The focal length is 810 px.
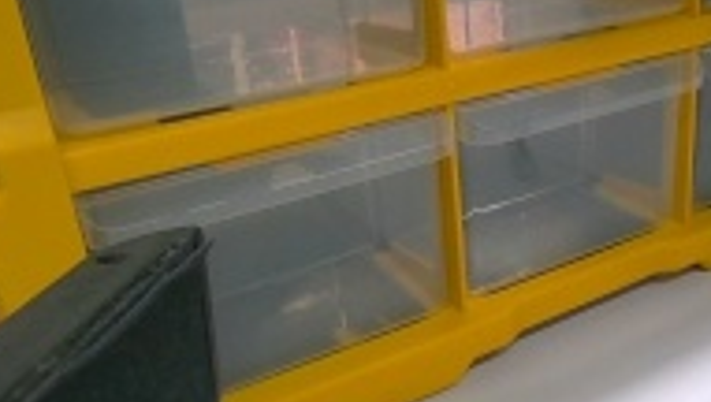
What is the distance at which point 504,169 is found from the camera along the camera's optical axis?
30.4 centimetres

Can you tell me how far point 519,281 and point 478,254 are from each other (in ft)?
0.081

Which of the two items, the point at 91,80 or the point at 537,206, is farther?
the point at 537,206

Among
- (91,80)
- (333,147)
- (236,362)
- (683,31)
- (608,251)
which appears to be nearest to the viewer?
(91,80)

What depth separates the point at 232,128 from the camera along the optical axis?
0.796ft

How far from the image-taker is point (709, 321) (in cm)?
32.0

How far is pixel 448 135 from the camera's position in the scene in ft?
0.896

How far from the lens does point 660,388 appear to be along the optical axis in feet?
0.938

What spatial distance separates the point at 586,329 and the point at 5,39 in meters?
0.235

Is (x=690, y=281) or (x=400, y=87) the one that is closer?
(x=400, y=87)

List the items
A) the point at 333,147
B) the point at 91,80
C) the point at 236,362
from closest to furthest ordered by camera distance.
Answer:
the point at 91,80
the point at 333,147
the point at 236,362

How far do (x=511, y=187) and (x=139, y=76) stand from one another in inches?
5.66

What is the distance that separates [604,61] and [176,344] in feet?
0.807

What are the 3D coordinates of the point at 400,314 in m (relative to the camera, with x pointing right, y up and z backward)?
(0.017, -0.042, -0.303)

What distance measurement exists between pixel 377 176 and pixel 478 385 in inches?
3.60

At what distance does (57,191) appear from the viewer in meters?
0.221

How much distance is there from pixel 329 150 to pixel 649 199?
165 millimetres

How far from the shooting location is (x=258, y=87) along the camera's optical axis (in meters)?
0.248

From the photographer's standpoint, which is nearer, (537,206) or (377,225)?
(377,225)

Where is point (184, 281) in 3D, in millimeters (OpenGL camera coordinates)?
(-17, -8, -88)

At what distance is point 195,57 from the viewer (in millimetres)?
238

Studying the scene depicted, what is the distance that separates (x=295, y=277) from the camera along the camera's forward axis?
0.280m

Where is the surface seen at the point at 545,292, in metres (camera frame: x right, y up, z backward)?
(0.077, -0.037, -0.321)
